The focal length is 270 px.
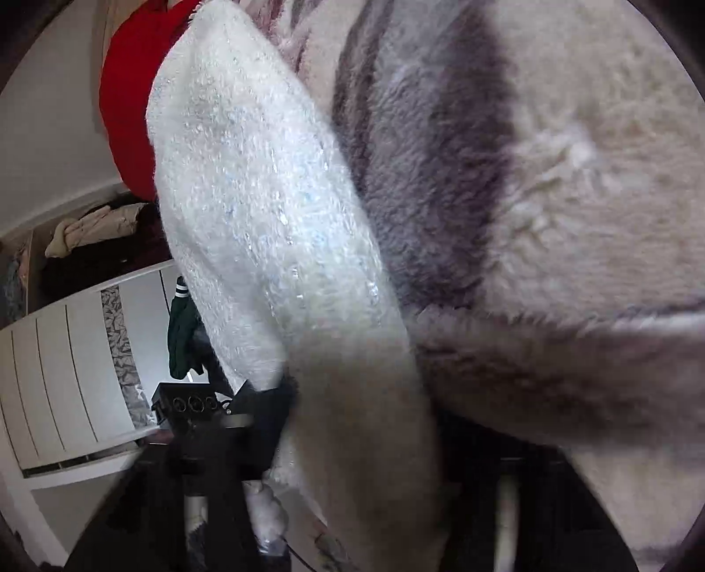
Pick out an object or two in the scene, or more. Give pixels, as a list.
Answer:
- white panelled wardrobe (67,379)
- dark garment (183,339)

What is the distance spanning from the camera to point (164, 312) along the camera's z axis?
48.57 inches

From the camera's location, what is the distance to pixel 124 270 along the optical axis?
130.9cm

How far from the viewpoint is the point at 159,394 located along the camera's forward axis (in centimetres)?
15.4

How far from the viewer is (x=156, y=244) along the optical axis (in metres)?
1.445

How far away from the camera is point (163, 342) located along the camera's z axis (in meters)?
1.208

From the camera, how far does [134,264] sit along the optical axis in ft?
4.421
